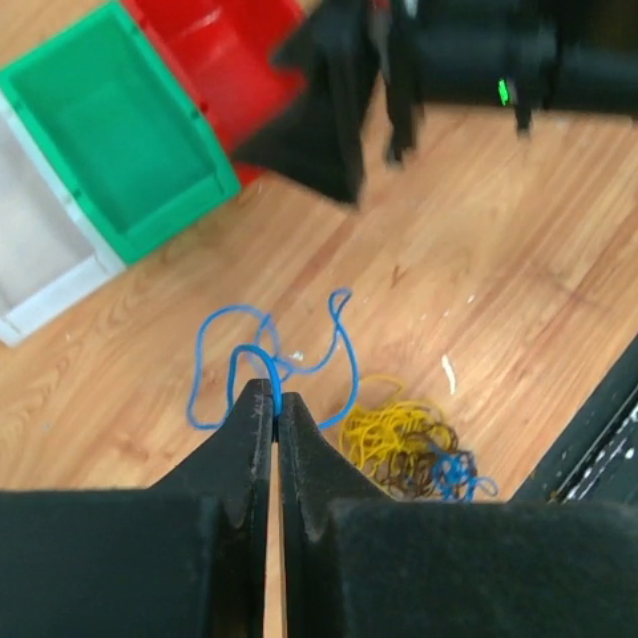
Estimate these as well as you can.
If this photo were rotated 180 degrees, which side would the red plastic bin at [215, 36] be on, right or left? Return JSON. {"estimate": "right"}
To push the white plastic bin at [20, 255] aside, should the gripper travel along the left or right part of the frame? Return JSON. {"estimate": "left"}
